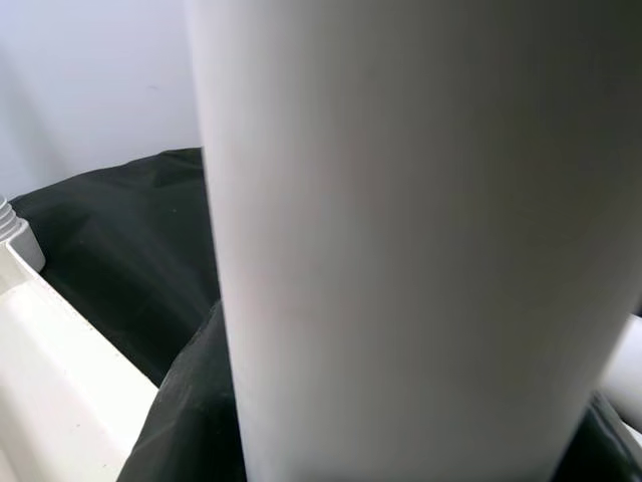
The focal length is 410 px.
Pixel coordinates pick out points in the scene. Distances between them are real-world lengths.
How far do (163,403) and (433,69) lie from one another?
0.185 ft

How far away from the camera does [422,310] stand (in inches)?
1.84

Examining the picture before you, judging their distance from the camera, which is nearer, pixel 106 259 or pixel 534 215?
pixel 534 215

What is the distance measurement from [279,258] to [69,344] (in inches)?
12.32

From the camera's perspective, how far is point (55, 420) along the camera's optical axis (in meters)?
0.246

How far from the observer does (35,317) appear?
0.325 m

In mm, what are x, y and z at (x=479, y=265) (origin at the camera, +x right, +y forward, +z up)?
(18, 45, -3)

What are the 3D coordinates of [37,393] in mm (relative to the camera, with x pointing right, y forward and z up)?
(-186, 263, -103)

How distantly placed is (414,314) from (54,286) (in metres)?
0.400

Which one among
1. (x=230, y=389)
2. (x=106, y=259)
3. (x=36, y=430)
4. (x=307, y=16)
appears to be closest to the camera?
(x=307, y=16)

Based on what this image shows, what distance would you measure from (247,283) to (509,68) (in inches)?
1.55

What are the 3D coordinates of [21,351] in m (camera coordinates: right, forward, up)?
(-0.221, 0.295, -0.085)

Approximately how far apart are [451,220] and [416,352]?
0.057ft

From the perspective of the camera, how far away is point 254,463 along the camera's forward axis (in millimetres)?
64

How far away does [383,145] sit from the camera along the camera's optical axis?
41 millimetres

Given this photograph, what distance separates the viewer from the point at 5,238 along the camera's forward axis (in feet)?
1.203

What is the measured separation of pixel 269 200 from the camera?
0.047 m

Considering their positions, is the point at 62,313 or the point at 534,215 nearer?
the point at 534,215

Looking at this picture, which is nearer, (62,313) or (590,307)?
(590,307)

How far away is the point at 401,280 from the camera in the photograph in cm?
4.6

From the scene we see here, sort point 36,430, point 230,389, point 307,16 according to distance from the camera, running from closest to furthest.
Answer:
1. point 307,16
2. point 230,389
3. point 36,430

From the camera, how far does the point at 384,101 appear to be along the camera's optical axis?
0.130 ft
